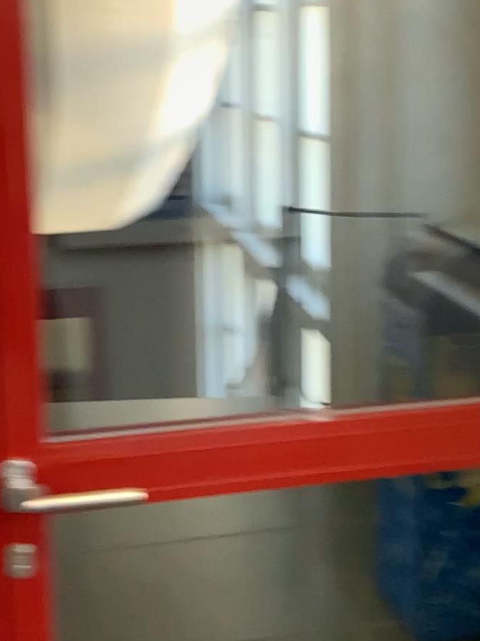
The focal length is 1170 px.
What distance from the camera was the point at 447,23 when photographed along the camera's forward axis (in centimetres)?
384

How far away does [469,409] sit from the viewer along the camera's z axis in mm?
1647

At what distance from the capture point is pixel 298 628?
3271 mm

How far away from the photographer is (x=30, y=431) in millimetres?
1576

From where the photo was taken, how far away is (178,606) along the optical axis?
11.2 ft

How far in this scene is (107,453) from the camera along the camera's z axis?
161cm

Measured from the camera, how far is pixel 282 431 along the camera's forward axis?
164cm

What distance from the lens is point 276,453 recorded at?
1647 millimetres

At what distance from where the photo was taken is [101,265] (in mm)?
4515
